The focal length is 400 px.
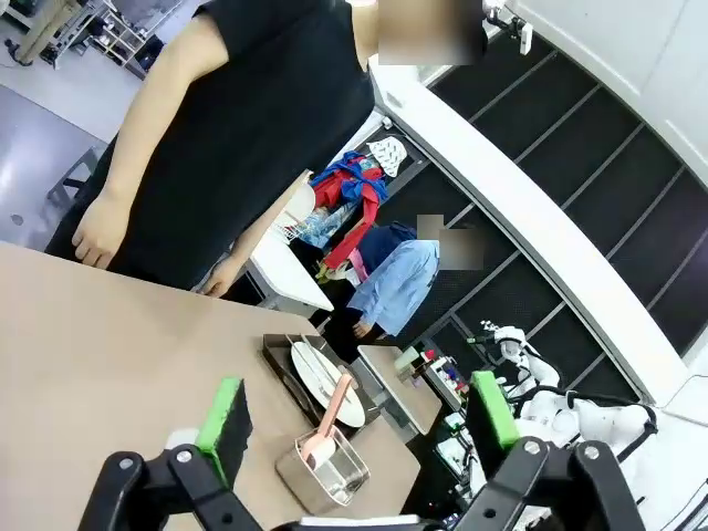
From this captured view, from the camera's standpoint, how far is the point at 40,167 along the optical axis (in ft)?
6.110

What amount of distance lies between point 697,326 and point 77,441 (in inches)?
194.64

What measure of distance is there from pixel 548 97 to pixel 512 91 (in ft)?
1.443

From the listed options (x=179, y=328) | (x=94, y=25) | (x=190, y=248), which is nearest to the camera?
(x=179, y=328)

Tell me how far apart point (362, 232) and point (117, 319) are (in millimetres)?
1820

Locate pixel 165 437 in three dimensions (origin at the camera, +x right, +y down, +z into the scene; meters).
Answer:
(-0.221, 0.196, 0.414)

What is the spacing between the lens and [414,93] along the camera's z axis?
4566 mm

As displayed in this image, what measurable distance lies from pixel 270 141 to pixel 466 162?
13.076ft

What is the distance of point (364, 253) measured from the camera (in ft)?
10.206

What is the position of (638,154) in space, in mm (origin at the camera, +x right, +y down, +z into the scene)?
(3285, -1350, 3656)

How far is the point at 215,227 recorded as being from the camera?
734mm

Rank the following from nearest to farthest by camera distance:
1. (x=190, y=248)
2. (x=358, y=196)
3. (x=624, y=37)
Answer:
(x=190, y=248), (x=358, y=196), (x=624, y=37)

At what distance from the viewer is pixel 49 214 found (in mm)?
1720

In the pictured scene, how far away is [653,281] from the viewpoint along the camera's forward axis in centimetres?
344.5

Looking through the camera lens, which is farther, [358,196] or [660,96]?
[660,96]

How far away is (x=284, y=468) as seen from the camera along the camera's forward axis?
534mm

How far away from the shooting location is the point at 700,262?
3248 millimetres

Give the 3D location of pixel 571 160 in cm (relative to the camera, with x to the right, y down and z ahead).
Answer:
(243.9, -123.7, 391.3)

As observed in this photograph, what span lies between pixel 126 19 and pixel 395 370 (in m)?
4.747

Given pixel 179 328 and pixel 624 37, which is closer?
pixel 179 328

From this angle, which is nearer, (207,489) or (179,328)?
(207,489)

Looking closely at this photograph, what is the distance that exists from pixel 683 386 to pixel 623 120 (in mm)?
3070

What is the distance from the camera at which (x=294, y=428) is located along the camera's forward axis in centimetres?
69.1
